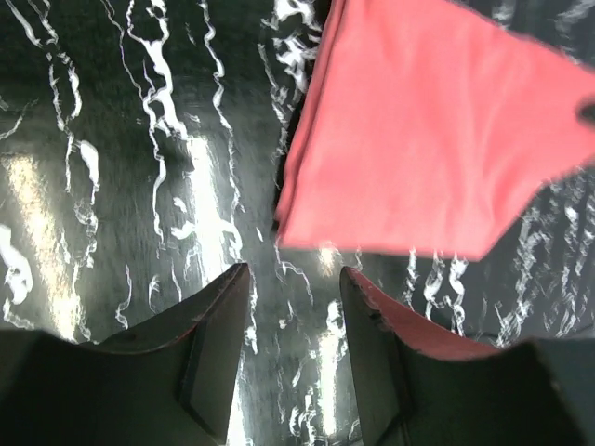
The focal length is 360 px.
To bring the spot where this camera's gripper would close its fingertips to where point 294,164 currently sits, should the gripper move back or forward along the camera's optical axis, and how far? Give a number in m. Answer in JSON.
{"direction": "forward", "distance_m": 0.132}

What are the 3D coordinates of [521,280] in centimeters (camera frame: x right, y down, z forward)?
(31.1, 7.5, 50.3)

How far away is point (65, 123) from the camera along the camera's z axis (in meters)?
0.222

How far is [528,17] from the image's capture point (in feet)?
1.185

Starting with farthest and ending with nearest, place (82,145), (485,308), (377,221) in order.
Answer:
(485,308), (377,221), (82,145)

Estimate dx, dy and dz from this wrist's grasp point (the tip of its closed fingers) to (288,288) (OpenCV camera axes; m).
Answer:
(-0.008, 0.038, 0.184)

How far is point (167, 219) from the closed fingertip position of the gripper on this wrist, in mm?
153

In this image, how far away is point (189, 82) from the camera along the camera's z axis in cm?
24.5

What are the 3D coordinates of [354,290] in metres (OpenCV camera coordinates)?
(0.019, 0.022, 0.123)

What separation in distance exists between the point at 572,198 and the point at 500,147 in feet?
0.881

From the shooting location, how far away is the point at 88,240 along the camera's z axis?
0.247 m

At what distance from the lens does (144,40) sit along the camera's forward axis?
0.743ft

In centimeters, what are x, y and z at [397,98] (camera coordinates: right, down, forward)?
(7.4, -9.7, 27.3)

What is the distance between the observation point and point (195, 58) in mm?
242

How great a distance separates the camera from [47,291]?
246 millimetres

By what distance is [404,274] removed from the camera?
1.298ft

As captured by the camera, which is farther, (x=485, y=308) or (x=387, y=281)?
(x=485, y=308)

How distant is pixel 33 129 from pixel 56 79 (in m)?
0.033

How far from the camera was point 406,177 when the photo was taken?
0.301 m

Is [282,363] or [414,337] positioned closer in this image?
[414,337]

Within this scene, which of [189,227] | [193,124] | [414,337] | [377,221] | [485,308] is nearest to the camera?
[414,337]

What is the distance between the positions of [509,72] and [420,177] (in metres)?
0.114

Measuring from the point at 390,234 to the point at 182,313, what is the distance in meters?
0.253

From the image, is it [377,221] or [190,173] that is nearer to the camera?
[190,173]

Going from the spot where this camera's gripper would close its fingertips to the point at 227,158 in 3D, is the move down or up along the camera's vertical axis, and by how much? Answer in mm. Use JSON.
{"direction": "up", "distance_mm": 70}

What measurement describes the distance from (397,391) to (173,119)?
23.2cm

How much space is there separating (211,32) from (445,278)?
35.5cm
